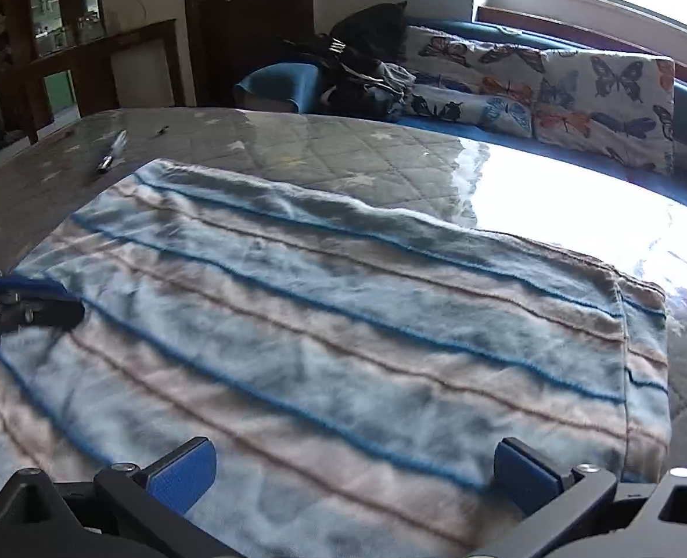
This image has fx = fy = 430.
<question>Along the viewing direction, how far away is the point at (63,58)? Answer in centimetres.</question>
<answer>I'd say 192.7cm.</answer>
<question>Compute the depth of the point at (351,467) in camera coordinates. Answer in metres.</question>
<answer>That's 0.150m.</answer>
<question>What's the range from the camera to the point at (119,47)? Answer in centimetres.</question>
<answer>The camera is 206.6cm from the point at (119,47).</answer>
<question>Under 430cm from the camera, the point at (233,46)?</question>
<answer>yes</answer>
